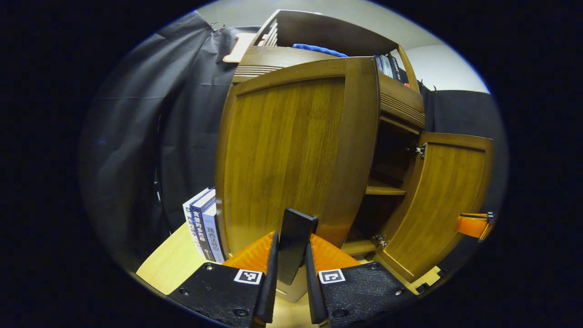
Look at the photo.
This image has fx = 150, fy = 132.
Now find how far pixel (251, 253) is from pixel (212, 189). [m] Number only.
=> 0.422
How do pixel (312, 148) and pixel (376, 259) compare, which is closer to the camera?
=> pixel (312, 148)
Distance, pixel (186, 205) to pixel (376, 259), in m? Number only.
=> 0.664
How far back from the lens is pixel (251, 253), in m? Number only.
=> 0.090
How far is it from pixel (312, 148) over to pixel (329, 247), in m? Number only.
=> 0.104
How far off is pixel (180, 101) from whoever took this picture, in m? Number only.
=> 0.451
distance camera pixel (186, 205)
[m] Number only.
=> 0.292
